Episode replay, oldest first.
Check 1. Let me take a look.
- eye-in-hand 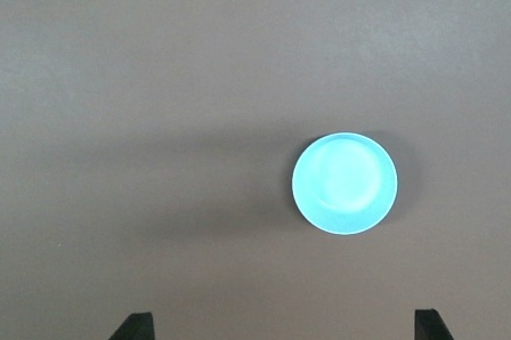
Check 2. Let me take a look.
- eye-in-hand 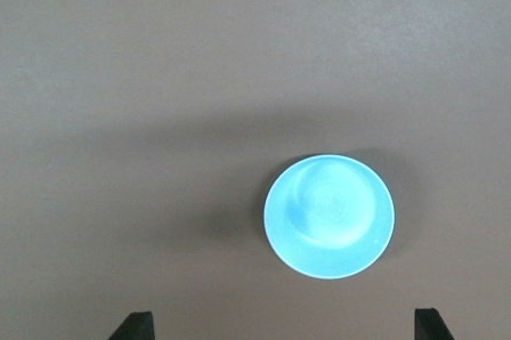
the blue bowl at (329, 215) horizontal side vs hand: Right.
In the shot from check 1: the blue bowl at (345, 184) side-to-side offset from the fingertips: 0.053 m right.
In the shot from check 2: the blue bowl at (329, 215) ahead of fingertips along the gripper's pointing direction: 0.285 m.
